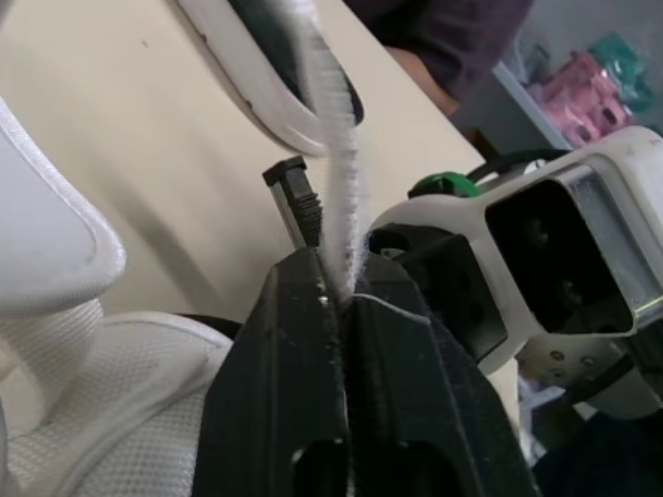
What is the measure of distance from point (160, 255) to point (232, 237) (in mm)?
42

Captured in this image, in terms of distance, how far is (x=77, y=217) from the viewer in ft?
0.36

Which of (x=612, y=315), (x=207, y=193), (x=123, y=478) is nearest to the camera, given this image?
(x=123, y=478)

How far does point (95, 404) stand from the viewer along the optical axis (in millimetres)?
115

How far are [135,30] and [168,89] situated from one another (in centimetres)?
3.5

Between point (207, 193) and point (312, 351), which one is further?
point (207, 193)

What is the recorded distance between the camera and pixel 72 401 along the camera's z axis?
0.381 feet

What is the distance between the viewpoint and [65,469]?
9.8 centimetres

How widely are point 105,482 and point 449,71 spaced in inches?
31.68

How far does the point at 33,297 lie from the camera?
0.302ft

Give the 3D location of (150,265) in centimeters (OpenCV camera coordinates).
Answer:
(-6.4, 0.6, 20.2)

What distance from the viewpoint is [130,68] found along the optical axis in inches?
10.02

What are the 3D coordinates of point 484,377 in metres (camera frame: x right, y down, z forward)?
(0.017, 0.015, 0.071)

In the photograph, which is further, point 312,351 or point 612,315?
point 612,315

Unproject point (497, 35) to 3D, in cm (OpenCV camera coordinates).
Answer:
(22.4, -28.9, 80.6)

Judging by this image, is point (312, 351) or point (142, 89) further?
point (142, 89)

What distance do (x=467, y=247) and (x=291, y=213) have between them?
0.188 ft

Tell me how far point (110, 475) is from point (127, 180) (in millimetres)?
142

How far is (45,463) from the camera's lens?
104 mm

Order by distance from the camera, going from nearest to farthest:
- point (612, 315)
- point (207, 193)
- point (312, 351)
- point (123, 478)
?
point (312, 351)
point (123, 478)
point (612, 315)
point (207, 193)

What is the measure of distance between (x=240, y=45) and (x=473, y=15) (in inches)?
22.50

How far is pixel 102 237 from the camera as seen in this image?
0.12 metres

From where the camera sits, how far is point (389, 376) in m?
0.07
